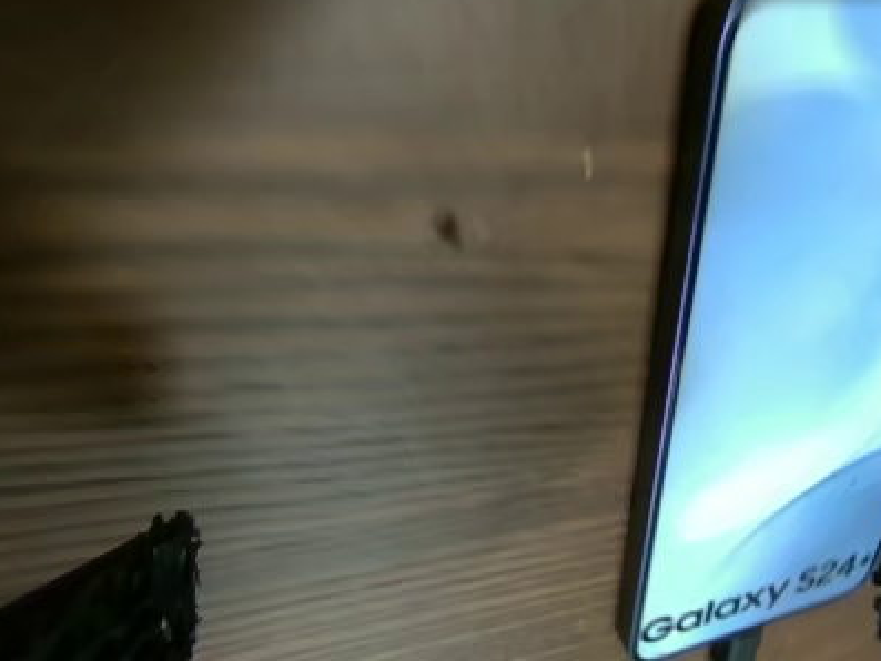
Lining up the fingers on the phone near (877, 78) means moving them 5 cm right and 6 cm up.
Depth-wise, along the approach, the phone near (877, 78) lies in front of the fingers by 5 cm.
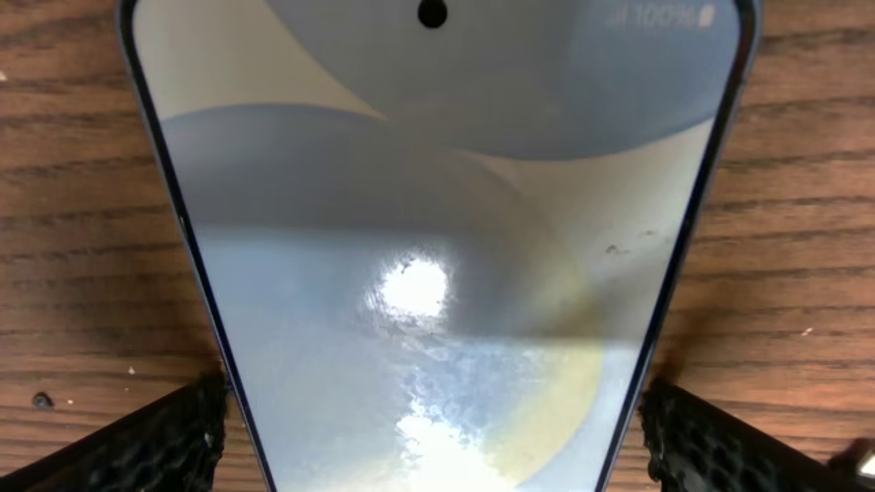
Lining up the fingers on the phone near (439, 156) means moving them 0 cm right and 6 cm up.
